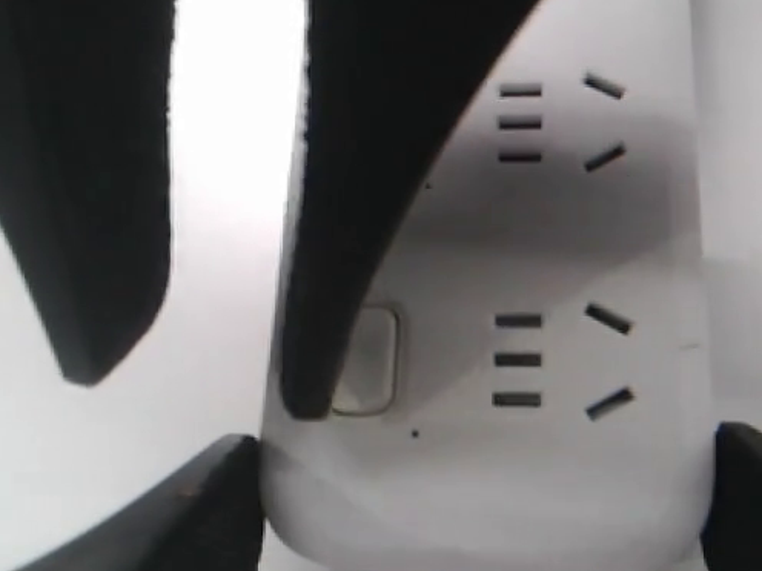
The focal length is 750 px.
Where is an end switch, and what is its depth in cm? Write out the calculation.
Pixel: (375, 359)
Edges: (359, 414), (386, 306)
Size in the image = √((386 − 359)² + (414 − 306)²) = 111 px
True size ≈ 1.7 cm
Depth = focal length × true size / size in the image = 750 × 1.7 / 111 = 11.5 cm
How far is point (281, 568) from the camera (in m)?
0.110
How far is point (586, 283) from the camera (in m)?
0.117
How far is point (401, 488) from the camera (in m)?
0.111
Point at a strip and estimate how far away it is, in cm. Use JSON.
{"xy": [495, 488], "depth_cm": 11.0}
